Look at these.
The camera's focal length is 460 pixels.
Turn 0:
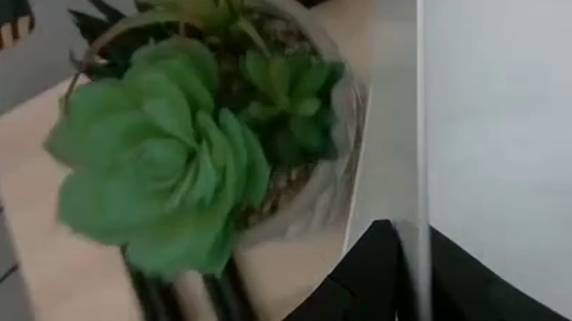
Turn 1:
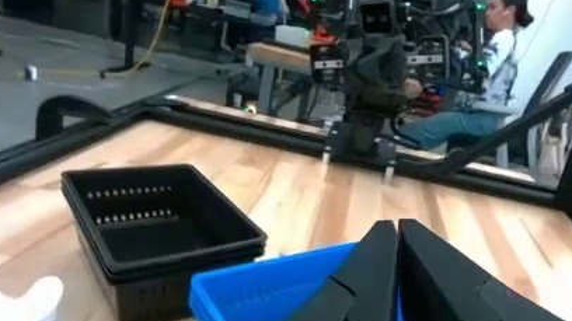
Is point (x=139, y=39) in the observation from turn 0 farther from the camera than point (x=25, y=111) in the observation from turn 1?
No
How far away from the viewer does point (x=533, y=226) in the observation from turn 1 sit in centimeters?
Roughly 64.2 cm
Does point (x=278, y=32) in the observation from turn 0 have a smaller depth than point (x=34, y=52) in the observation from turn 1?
Yes
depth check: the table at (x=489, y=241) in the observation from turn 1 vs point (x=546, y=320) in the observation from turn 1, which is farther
The table at (x=489, y=241) in the observation from turn 1
